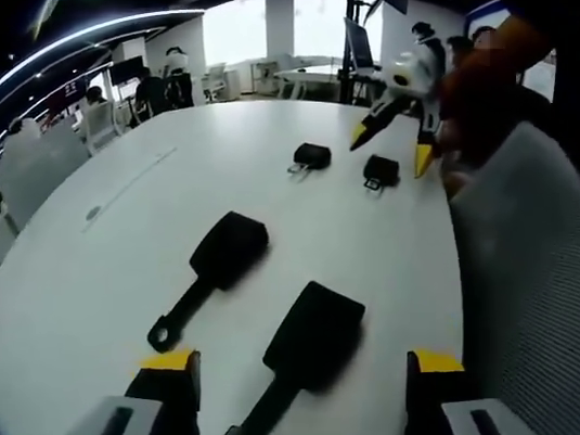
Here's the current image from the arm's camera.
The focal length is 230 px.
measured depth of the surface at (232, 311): 7.1 in.
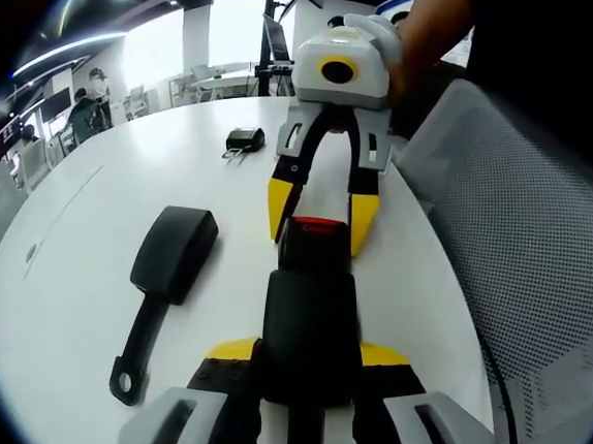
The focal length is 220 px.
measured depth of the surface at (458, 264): 7.1 in.
